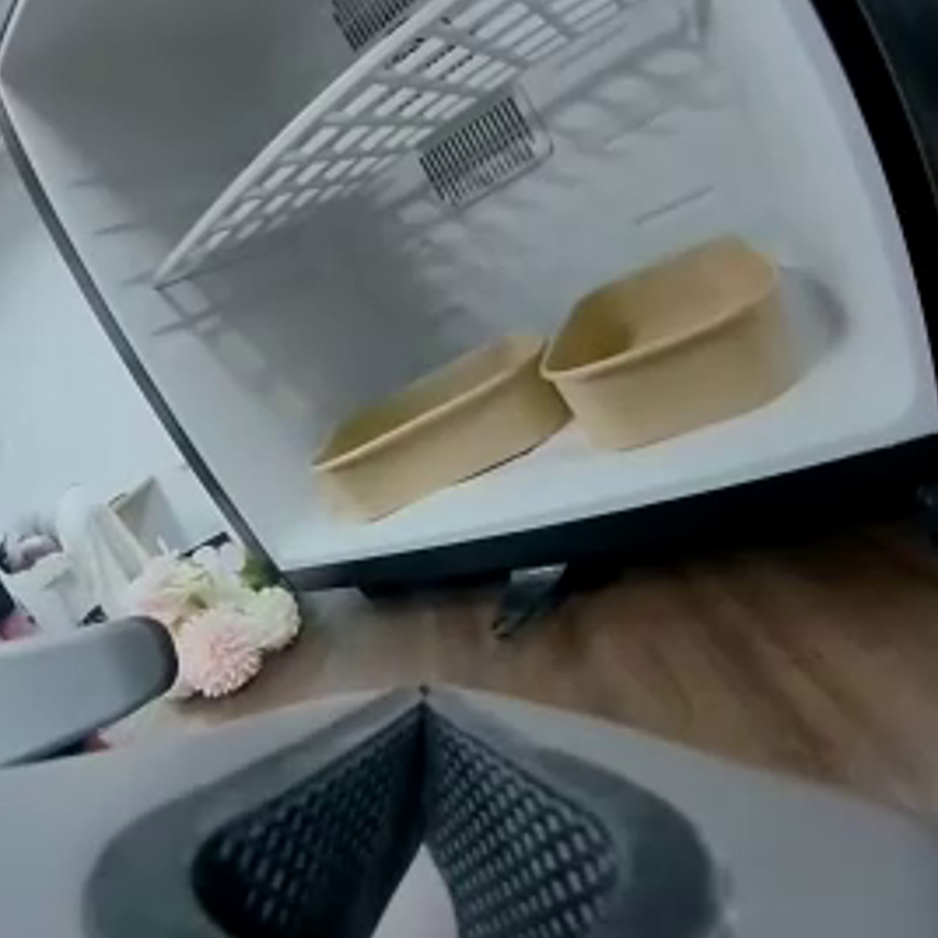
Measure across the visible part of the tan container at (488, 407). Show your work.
Real size ≈ 14.0 cm
Edges: (332, 485), (541, 380)
Size in pixels = √((541 − 332)² + (485 − 380)²) = 234 px
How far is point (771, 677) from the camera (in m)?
0.159
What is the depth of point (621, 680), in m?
0.198
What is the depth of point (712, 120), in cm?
29.1
